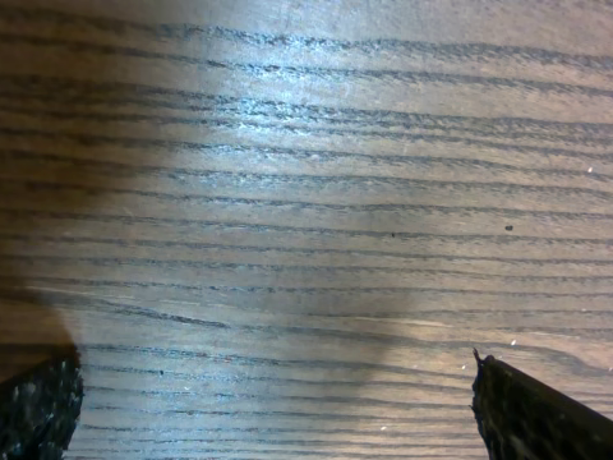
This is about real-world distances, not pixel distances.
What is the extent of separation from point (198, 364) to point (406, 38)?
93 mm

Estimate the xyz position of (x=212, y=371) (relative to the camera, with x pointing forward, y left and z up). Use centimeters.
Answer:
(10.6, 2.4, -3.7)

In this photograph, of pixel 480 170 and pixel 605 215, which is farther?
pixel 605 215

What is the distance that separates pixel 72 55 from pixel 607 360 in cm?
19.8

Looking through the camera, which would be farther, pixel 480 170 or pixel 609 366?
pixel 609 366

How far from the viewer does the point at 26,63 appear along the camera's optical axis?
2.83 inches

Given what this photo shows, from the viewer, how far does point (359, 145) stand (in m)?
0.100

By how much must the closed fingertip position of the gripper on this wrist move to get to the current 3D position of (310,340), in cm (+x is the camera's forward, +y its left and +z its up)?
(1.8, -0.8, 0.4)

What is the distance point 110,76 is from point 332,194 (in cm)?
5.4

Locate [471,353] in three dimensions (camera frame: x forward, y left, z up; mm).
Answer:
(136, -53, -40)

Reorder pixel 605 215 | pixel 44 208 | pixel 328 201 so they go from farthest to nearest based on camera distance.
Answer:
pixel 605 215
pixel 328 201
pixel 44 208

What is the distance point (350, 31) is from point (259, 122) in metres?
0.028

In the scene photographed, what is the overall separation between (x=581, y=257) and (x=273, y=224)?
10.5 cm

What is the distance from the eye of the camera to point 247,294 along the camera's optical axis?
0.335ft

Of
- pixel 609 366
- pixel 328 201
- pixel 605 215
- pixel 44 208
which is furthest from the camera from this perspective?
pixel 609 366

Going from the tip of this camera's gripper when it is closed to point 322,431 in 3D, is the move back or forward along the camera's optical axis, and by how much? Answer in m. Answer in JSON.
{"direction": "forward", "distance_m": 0.031}

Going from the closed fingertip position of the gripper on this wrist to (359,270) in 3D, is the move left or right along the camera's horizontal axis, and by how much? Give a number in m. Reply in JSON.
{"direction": "right", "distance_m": 0.021}

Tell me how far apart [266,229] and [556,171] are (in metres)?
0.087

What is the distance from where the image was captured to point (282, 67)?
0.088m

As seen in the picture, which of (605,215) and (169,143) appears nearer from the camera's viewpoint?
(169,143)

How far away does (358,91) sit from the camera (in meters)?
0.095

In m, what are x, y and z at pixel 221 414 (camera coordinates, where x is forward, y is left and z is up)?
(0.111, 0.023, -0.050)

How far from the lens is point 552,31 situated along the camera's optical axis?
0.108m

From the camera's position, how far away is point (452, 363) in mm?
135

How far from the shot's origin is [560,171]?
12.4cm

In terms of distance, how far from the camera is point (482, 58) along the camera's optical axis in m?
0.103

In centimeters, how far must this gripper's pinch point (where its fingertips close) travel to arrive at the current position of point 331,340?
2.5
